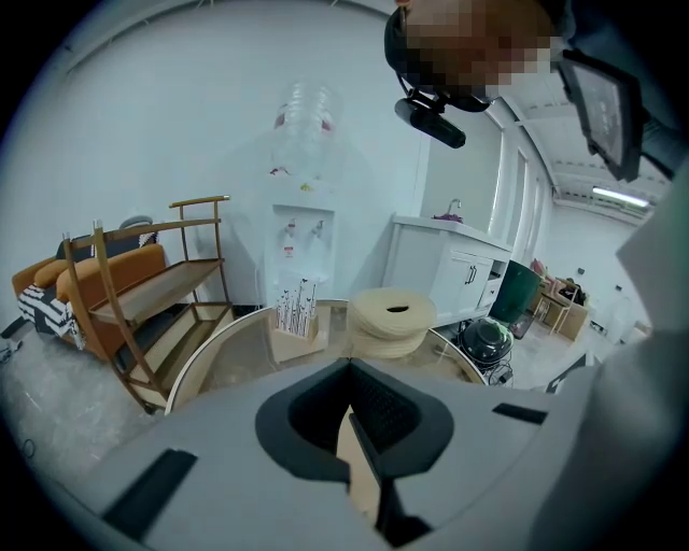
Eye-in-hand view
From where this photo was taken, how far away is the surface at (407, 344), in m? 0.321m
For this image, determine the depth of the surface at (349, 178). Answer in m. 0.908m
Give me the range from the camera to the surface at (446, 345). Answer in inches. 14.6in
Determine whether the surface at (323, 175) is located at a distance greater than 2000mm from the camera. no
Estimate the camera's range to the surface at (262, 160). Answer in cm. 74.6cm
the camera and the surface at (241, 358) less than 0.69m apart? yes
